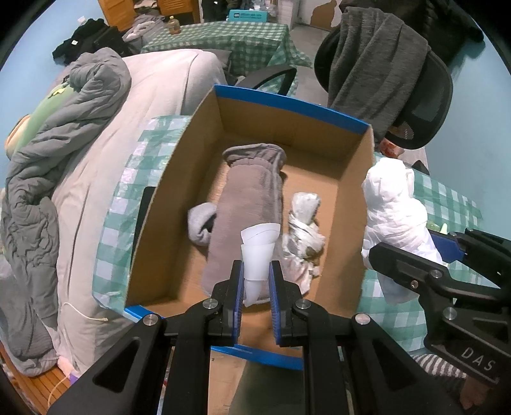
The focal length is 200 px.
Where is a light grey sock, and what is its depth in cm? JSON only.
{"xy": [202, 223], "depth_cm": 24.4}
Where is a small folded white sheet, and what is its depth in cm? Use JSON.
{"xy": [258, 252], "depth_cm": 11.8}
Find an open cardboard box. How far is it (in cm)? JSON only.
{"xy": [287, 105], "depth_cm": 23.0}
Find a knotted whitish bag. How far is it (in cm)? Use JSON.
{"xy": [303, 229], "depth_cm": 25.0}
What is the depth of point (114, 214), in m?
0.287
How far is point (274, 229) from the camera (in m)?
0.125
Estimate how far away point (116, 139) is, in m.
0.626
